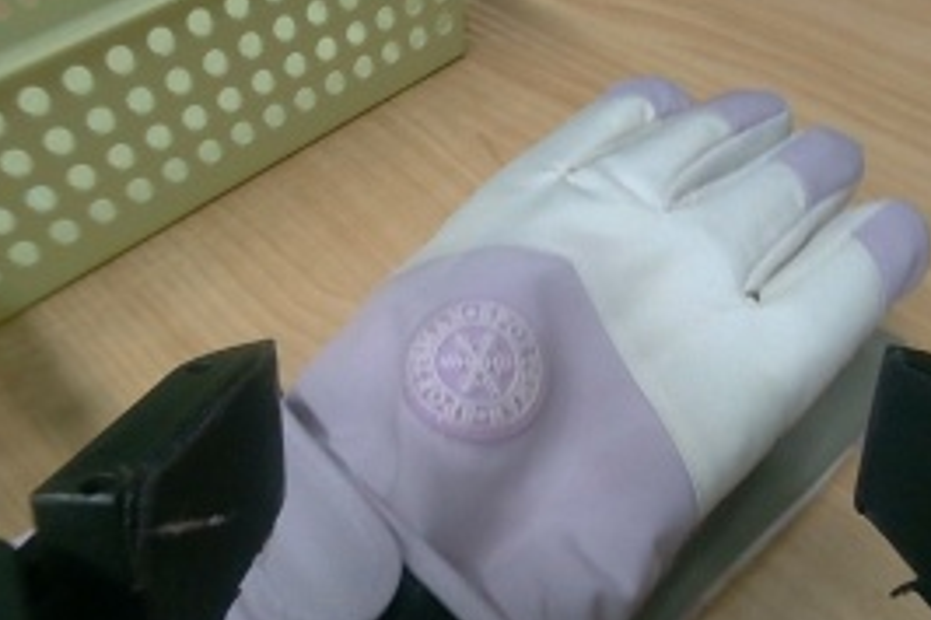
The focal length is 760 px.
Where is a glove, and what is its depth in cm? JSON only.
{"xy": [572, 373], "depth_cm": 15.5}
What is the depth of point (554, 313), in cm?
15.9
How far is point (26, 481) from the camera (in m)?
0.232
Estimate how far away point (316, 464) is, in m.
0.146
